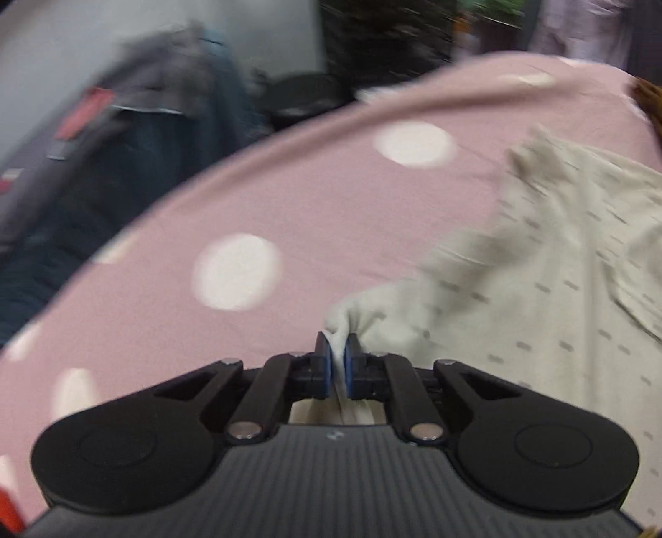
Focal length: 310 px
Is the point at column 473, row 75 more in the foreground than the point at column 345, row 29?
Yes
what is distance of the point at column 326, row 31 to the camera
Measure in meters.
0.875
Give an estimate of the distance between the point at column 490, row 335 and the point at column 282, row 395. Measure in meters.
0.118
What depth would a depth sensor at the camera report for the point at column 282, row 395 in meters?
0.077
